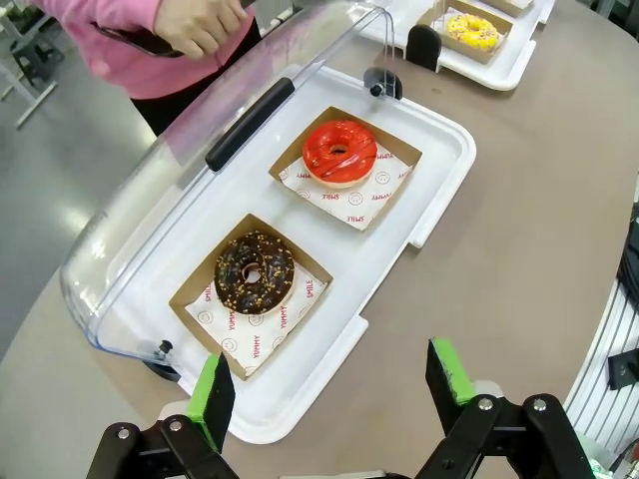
[INFO] pixel x=403, y=435 behind pixel x=538, y=429 (depth): 0.26 m
[INFO] pixel x=474, y=58 depth value: 0.49 m
[INFO] pixel x=50, y=438 distance from pixel x=424, y=104: 0.80 m
[INFO] pixel x=83, y=396 z-depth: 0.42 m
[INFO] pixel x=273, y=387 distance from lens: 0.36 m
[INFO] pixel x=538, y=429 → pixel x=83, y=396 length: 0.56 m
[INFO] depth to pixel x=50, y=438: 0.41 m
